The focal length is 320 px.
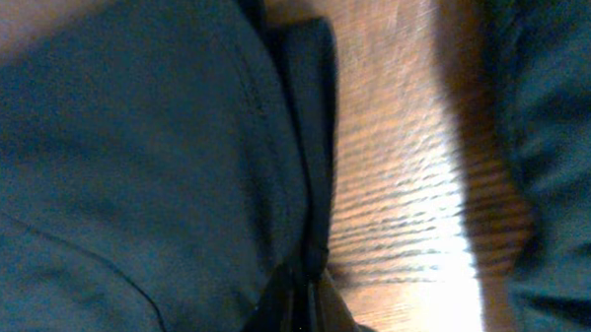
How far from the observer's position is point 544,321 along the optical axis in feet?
0.288

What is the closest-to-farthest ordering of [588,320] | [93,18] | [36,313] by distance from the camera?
[588,320]
[93,18]
[36,313]

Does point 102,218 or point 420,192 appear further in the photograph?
point 102,218

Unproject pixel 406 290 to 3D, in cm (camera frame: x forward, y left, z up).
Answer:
(11.6, -4.1, -4.5)

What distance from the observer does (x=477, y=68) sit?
0.088 m

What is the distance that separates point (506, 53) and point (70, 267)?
0.182m

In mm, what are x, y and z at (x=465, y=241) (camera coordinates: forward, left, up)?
(105, -56, -25)

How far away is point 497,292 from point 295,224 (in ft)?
0.241

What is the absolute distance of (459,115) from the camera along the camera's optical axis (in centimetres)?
9.3

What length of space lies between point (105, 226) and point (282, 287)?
3.71 inches

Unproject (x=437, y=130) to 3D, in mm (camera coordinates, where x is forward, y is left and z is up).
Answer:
(95, -43, 11)

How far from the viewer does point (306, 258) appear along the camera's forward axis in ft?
0.378

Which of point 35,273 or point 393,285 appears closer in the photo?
point 393,285

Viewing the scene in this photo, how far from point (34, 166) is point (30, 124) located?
1.8cm

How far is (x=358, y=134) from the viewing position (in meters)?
0.100

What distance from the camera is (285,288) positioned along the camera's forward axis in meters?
0.076

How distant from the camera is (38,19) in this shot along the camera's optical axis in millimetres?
109

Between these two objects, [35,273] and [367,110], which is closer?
[367,110]

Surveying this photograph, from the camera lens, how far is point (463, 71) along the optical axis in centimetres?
8.9

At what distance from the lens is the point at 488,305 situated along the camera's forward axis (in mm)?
111

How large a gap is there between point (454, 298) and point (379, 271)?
0.092 ft

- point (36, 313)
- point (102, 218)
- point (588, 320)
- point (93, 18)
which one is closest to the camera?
point (588, 320)
